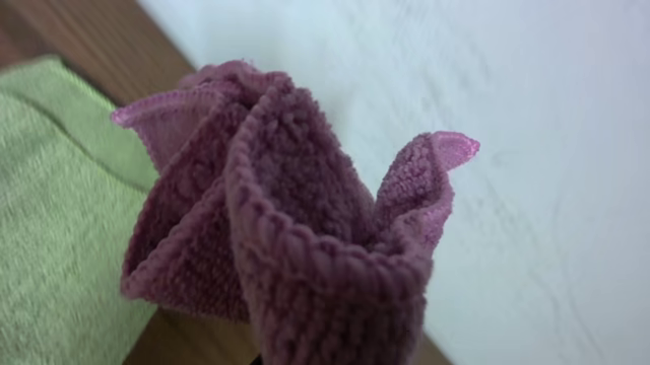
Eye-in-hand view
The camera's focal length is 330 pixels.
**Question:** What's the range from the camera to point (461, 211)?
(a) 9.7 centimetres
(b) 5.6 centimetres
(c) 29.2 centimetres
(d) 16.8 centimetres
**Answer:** (c)

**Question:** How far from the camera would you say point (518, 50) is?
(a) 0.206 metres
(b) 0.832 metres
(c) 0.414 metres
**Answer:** (a)

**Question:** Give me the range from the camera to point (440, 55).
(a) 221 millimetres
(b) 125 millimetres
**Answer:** (a)

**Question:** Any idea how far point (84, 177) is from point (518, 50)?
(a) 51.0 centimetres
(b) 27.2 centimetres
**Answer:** (b)

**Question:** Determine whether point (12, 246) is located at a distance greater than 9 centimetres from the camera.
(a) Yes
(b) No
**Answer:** (a)

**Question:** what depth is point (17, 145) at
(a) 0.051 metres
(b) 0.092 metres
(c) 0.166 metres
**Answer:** (c)

